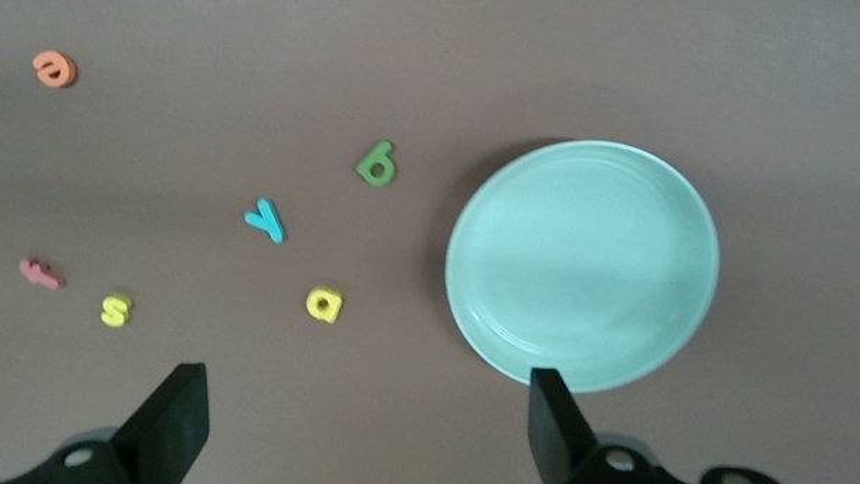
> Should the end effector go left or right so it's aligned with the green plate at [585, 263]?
right
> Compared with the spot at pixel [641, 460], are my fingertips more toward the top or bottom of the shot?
top
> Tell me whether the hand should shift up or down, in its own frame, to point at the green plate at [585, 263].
down
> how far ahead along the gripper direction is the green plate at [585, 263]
approx. 257 mm
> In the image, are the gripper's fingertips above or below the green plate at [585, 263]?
below
